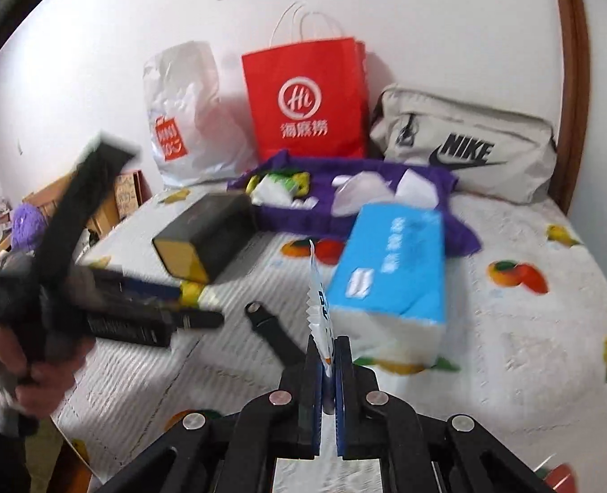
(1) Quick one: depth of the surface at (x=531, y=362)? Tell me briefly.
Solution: The depth is 15.9 cm.
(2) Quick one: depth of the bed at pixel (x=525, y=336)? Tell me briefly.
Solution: The depth is 18.1 cm.
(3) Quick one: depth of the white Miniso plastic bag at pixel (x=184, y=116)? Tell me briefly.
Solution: The depth is 47.6 cm.
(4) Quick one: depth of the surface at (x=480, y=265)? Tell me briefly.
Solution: The depth is 26.6 cm.
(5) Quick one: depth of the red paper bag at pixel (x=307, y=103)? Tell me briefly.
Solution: The depth is 48.4 cm.
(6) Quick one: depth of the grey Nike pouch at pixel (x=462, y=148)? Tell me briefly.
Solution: The depth is 38.8 cm.
